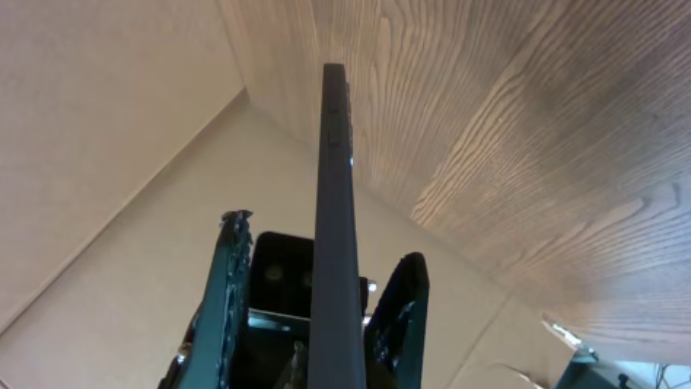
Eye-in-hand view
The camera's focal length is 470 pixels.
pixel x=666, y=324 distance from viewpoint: 0.565 m
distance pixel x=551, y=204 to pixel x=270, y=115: 0.567 m
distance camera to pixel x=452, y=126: 0.523 m
